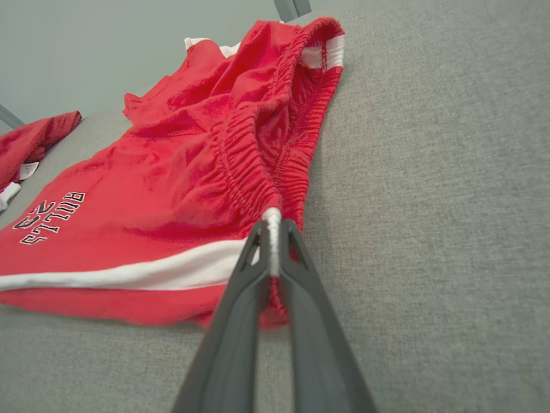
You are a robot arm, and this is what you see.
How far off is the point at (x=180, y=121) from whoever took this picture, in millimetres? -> Looks like 218 mm.
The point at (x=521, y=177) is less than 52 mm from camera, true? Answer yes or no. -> no
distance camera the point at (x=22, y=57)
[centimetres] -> Close to 69.8 cm.
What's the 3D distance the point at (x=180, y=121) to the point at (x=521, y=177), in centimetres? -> Roughly 21.1 cm in a straight line.
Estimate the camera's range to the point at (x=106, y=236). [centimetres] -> Roughly 17.8 cm.
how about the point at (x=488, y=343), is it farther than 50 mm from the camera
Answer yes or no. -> yes
